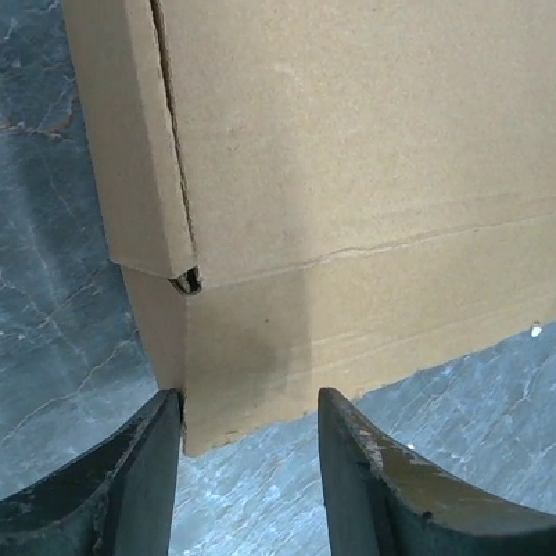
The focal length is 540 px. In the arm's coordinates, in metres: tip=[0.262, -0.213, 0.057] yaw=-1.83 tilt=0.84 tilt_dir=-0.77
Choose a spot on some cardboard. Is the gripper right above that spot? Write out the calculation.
Cardboard: at (355, 190)
Spot straight below the gripper: (235, 397)
Offset right in the picture ~ 0.028 m
Offset up in the picture ~ 0.056 m
Picture right, in the arm's axes = (cos(yaw), sin(yaw)) = (cos(-1.83), sin(-1.83)) = (-0.256, -0.967)
Picture up, in the arm's axes = (-sin(yaw), cos(yaw)) = (0.967, -0.256)
Move = offset right * picture right + offset up * picture up = 0.028 * (-0.256, -0.967) + 0.056 * (0.967, -0.256) = (0.047, -0.041) m
New position = tip + move = (0.262, -0.213) + (0.047, -0.041) = (0.309, -0.254) m
Distance to move = sqrt(0.047**2 + (-0.041)**2) = 0.062 m
Lined up (within 0.02 m)? 0.062 >= 0.02, so no
